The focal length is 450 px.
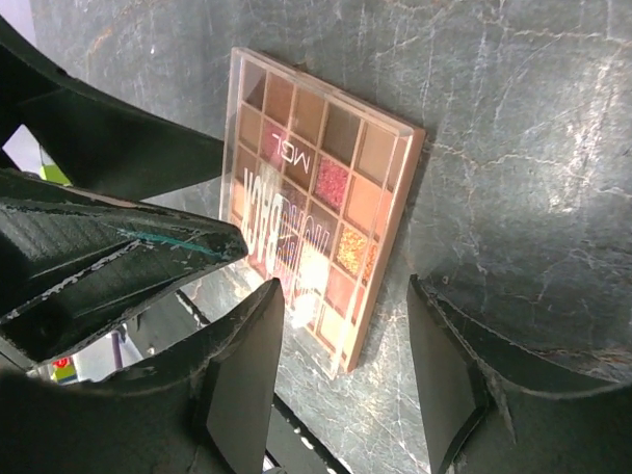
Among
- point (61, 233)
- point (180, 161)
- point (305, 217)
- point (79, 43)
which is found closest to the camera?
point (61, 233)

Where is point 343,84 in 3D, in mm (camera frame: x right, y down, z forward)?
(10, -54, 160)

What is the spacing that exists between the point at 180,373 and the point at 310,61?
0.439ft

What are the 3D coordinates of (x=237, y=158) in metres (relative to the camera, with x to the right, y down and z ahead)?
(-0.038, -0.038, 0.223)

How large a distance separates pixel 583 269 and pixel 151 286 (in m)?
0.140

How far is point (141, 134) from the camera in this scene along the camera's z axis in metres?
0.211

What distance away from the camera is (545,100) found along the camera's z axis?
105 millimetres

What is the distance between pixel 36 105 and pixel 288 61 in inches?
4.21

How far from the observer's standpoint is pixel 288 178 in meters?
0.192

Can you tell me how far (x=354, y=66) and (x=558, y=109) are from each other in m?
0.073

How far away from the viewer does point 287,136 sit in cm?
18.8

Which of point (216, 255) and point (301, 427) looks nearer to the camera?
point (216, 255)

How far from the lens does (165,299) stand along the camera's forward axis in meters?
0.363

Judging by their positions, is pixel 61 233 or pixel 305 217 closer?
pixel 61 233

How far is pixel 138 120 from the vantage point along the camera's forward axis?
207mm

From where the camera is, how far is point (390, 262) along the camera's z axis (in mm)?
159

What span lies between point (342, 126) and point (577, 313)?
97mm

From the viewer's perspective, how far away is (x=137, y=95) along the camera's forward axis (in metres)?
0.326

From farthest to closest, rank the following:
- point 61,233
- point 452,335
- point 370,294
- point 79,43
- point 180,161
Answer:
point 79,43
point 180,161
point 370,294
point 61,233
point 452,335

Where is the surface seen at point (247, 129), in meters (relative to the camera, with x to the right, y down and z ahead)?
(-0.031, -0.050, 0.212)

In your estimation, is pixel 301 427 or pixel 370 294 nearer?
pixel 370 294

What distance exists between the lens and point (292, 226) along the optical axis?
19.7 cm

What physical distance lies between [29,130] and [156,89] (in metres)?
0.103
